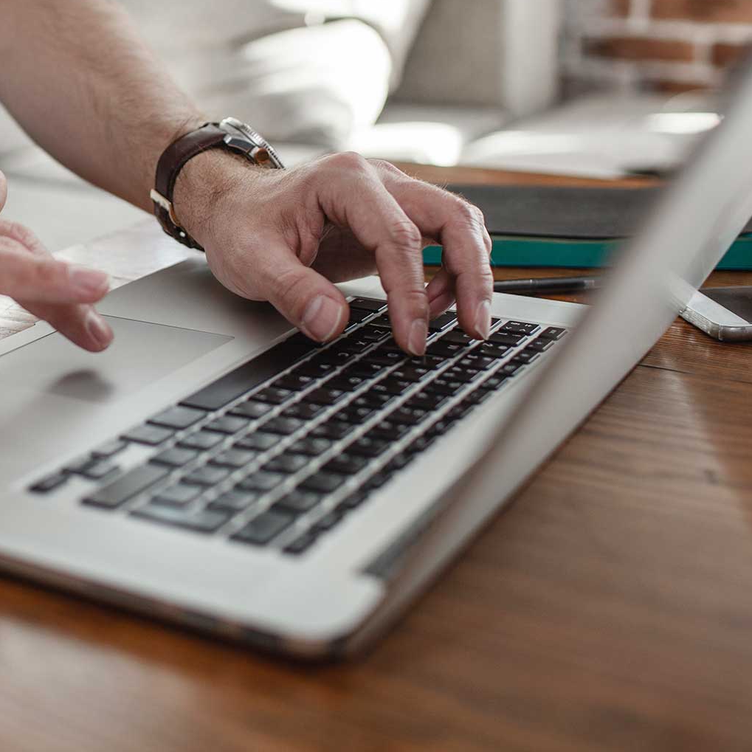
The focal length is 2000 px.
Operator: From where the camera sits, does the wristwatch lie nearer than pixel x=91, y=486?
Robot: no
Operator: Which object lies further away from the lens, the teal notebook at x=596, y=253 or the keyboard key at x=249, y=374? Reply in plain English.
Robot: Looking at the teal notebook at x=596, y=253 and the keyboard key at x=249, y=374, the one further back is the teal notebook.
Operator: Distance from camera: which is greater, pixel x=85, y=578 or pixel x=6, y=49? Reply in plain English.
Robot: Comparing pixel x=6, y=49 and pixel x=85, y=578, the more distant object is pixel x=6, y=49.
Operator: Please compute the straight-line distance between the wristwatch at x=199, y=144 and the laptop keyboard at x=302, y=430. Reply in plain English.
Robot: The wristwatch at x=199, y=144 and the laptop keyboard at x=302, y=430 are 331 mm apart.
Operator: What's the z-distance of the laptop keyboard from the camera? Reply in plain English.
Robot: In this image, the depth of the laptop keyboard is roughly 778 mm.
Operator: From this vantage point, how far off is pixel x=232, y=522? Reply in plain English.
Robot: Looking through the camera, pixel x=232, y=522 is about 709 mm away.
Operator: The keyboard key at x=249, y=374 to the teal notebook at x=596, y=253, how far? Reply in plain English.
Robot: The distance separating the keyboard key at x=249, y=374 and the teal notebook at x=596, y=253 is roughly 279 mm.
